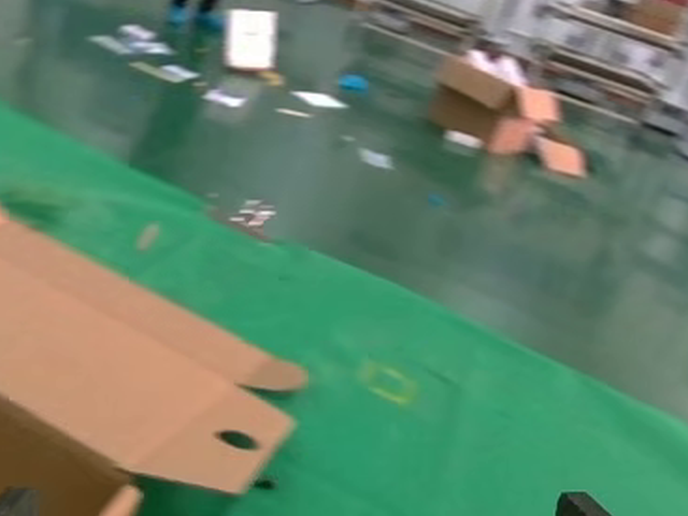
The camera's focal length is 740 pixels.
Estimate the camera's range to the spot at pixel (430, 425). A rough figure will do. 54 centimetres
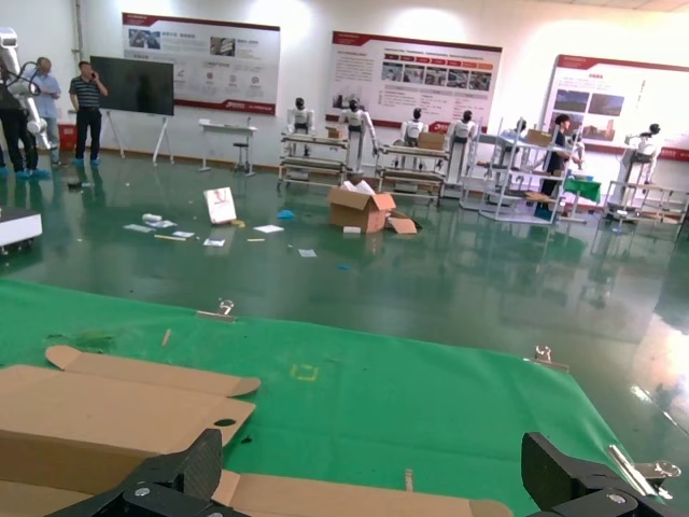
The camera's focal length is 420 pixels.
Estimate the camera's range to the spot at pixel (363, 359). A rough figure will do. 68 centimetres
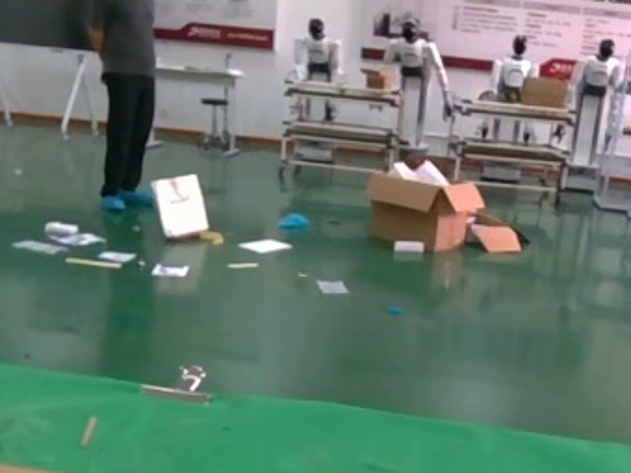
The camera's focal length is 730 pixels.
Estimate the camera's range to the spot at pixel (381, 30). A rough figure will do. 593 centimetres
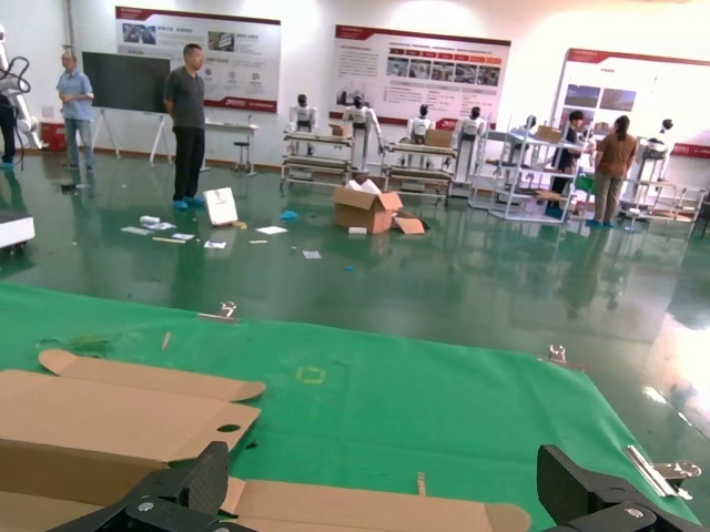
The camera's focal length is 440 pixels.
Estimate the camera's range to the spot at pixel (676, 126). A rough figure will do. 480 centimetres
